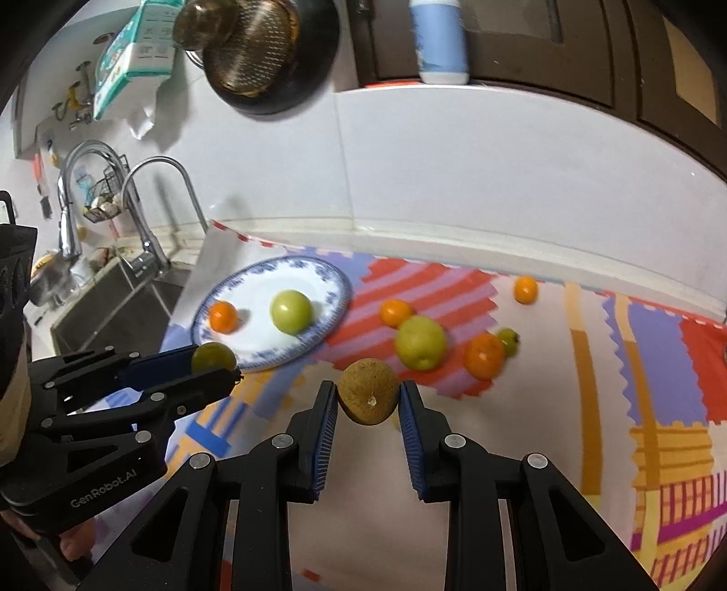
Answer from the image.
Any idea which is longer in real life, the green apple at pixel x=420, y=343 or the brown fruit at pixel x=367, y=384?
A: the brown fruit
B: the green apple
B
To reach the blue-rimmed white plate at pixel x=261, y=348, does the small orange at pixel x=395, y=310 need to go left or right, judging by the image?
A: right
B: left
B
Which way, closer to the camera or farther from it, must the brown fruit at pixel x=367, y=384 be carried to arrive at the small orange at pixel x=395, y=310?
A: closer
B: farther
B
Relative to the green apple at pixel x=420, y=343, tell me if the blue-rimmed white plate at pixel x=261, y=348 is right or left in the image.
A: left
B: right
A
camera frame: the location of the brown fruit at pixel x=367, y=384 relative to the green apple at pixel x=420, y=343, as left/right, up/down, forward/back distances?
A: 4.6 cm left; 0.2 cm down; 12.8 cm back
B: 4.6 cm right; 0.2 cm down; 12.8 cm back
A
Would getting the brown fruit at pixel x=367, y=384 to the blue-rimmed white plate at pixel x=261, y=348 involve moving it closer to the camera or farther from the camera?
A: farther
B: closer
A
